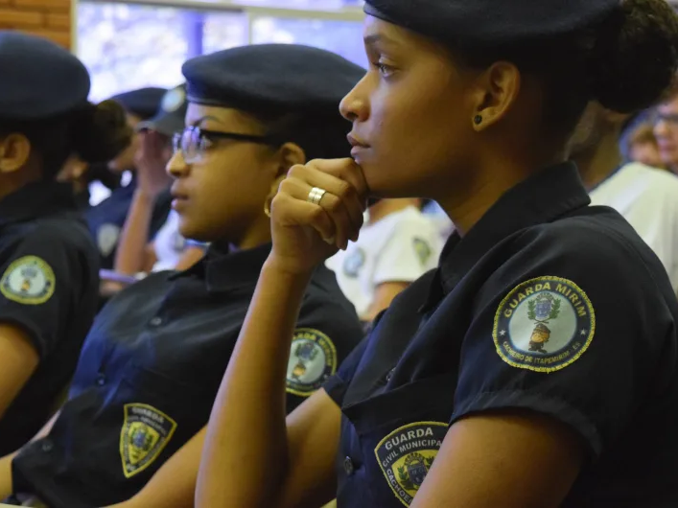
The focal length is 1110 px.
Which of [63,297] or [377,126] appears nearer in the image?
[377,126]

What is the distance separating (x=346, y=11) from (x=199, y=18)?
0.84 metres

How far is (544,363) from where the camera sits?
91cm

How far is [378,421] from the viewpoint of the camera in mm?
1109

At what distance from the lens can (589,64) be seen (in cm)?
112

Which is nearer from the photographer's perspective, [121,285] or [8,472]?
[8,472]

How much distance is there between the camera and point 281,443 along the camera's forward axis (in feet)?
4.41

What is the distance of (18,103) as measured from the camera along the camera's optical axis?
2275 millimetres

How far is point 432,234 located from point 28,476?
176 cm

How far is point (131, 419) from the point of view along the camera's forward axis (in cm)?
169

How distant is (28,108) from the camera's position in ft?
7.48

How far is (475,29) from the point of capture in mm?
1056

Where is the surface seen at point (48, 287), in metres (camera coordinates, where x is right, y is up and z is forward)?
(-0.55, -0.06, 2.12)

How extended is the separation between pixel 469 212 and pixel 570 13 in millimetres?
235

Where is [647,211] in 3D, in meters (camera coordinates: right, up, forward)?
(0.70, 0.10, 2.51)

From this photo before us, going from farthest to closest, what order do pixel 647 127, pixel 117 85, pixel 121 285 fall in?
1. pixel 117 85
2. pixel 647 127
3. pixel 121 285

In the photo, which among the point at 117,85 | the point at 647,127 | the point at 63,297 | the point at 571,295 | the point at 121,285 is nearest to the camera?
the point at 571,295

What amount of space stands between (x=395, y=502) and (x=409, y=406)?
0.09 metres

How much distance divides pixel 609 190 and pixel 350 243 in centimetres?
103

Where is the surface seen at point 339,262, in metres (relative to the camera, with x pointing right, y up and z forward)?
(0.00, -0.03, 3.53)

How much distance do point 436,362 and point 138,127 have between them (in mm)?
3106

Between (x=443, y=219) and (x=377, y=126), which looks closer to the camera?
(x=377, y=126)

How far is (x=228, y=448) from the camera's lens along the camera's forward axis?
51.7 inches
